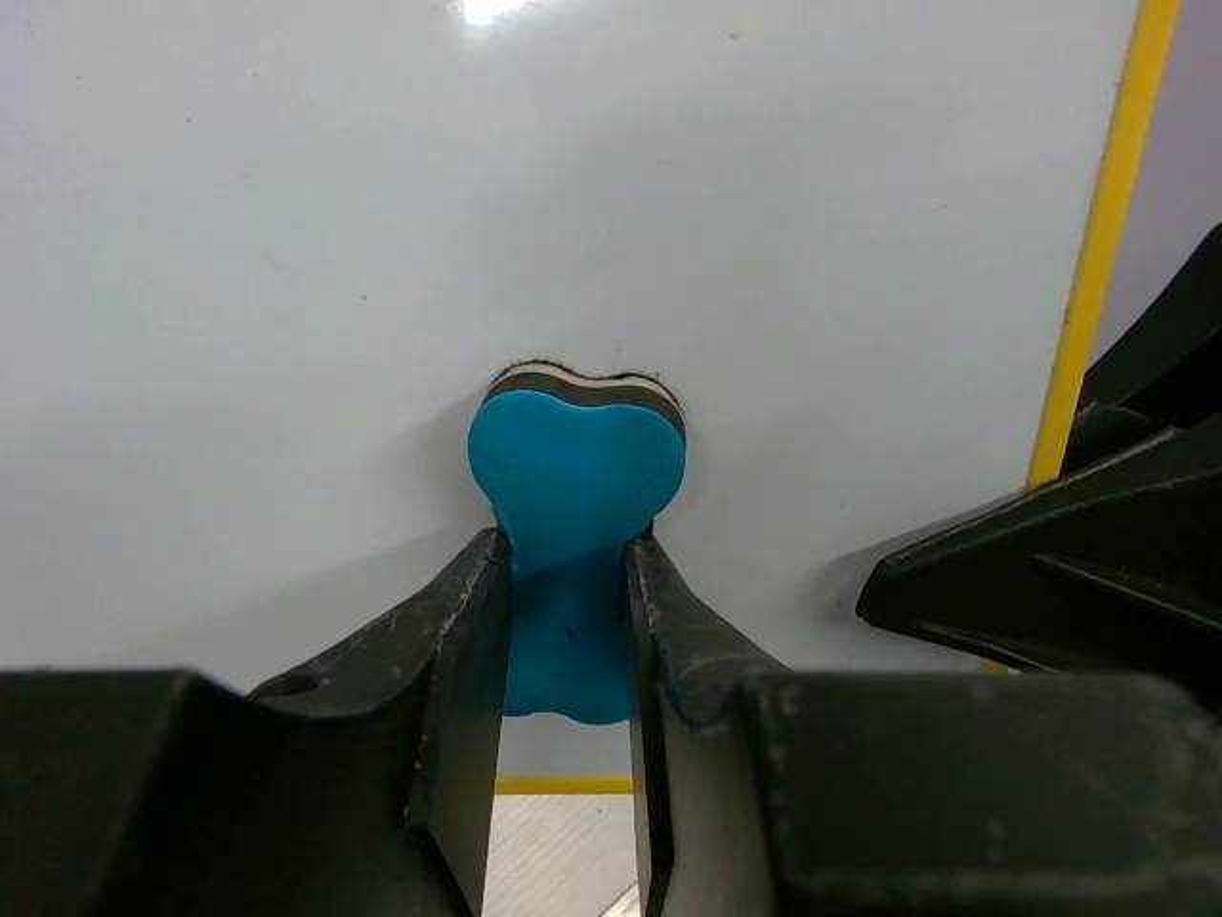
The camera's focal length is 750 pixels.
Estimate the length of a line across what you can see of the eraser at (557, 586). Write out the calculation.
Physical size ≈ 6.7 cm
Edges: (541, 712), (586, 377)
Size in the image = √((586 − 541)² + (712 − 377)²) = 338 px
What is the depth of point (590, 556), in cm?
13.6
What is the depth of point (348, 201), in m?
0.12
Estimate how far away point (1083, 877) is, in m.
0.03
